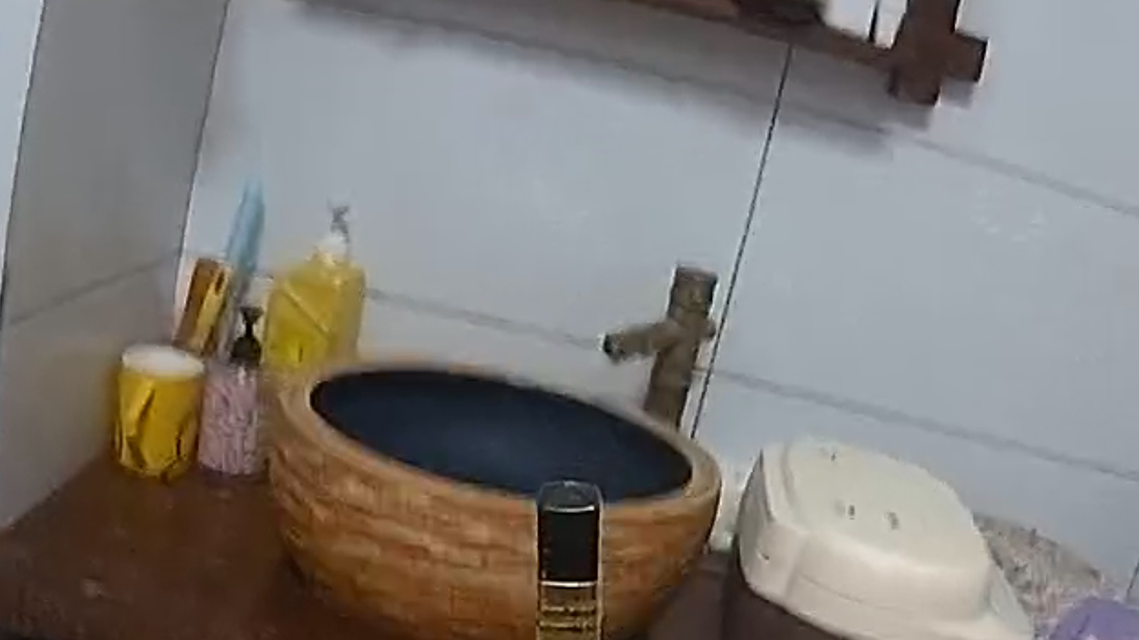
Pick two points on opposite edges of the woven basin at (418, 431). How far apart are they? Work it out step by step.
True size ≈ 34.0 cm
Edge pixels: (270, 459), (694, 565)
Size in pixels = √((694 - 270)² + (565 - 459)²) = 437 px
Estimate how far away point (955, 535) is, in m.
0.794
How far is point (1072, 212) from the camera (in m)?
1.136
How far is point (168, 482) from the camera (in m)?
1.021
